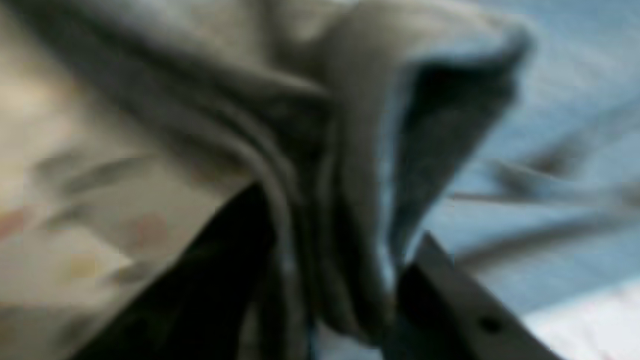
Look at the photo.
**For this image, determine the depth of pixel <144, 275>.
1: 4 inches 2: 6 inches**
2

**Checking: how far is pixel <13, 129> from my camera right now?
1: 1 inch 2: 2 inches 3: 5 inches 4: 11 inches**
3

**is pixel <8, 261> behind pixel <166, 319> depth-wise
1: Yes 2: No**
1

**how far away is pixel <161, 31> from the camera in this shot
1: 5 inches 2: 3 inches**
1

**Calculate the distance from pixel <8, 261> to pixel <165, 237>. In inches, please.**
2 inches.

